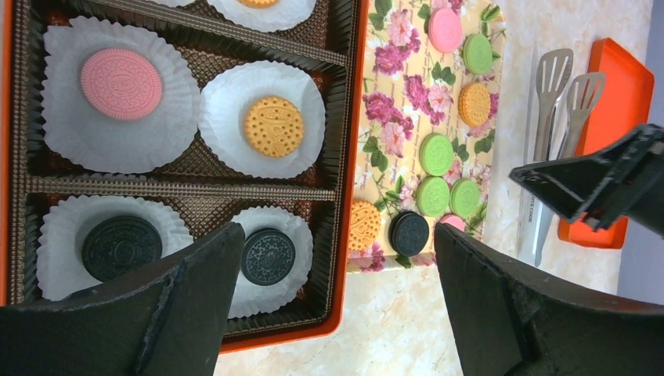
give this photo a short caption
colorful round cookies being sorted into a divided tray

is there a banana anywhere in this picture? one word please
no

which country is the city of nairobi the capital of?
kenya

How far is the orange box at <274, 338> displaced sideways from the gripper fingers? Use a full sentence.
Centering the tool tip on the orange box at <274, 338> calls for a sideways translation of 46 millimetres left.

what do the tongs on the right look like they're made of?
they look like they're made of shiny metal, probably stainless steel.

